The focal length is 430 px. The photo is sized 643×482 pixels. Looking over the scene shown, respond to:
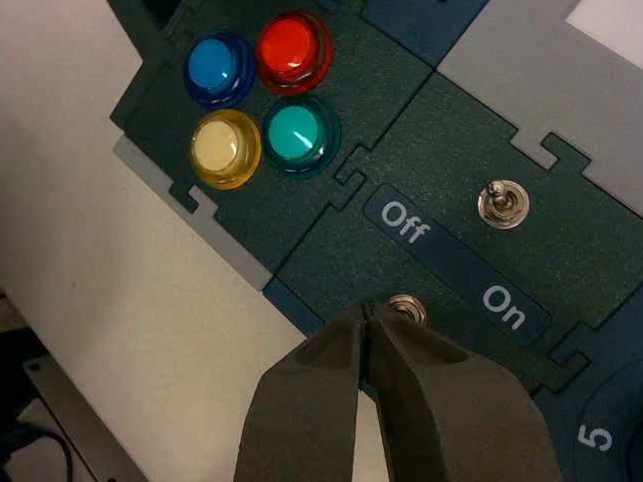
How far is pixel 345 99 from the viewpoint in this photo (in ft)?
0.530

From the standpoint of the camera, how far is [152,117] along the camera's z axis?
193 mm

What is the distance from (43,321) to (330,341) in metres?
0.306

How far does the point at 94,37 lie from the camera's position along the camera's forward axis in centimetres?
29.7

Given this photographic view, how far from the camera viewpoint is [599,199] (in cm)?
13.6

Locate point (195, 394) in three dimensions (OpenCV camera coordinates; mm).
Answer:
(-80, 98, 275)

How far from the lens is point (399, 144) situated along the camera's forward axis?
156 mm

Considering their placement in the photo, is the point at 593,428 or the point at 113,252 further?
the point at 113,252

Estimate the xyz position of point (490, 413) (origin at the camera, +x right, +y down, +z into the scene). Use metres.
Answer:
(0.029, 0.029, 0.070)

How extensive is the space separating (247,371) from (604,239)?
0.203 m

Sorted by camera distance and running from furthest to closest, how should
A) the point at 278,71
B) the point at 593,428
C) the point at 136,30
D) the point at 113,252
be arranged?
1. the point at 113,252
2. the point at 136,30
3. the point at 278,71
4. the point at 593,428

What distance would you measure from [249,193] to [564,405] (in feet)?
0.455

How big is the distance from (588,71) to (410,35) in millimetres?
61

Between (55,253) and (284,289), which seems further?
(55,253)

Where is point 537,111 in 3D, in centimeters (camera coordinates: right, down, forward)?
(7.3, -4.4, 14.2)

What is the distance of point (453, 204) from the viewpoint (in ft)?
0.493

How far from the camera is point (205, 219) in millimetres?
184

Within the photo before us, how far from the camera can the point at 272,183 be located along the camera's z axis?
0.173 metres

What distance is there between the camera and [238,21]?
0.178 meters

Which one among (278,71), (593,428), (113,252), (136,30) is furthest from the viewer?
(113,252)

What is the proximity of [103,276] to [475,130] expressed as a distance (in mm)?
263

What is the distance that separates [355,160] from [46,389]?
411 millimetres

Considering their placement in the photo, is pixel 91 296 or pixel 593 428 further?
pixel 91 296
